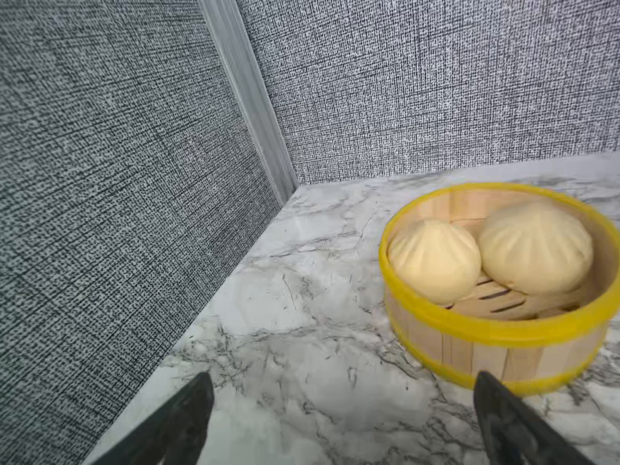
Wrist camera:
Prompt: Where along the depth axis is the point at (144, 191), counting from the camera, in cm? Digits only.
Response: 37.0

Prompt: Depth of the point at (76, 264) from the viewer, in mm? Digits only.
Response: 304

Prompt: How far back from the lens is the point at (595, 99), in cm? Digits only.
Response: 32.3

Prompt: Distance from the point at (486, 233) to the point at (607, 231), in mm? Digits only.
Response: 70

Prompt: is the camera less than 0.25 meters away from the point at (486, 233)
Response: yes

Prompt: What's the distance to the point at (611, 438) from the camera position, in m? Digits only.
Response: 0.122

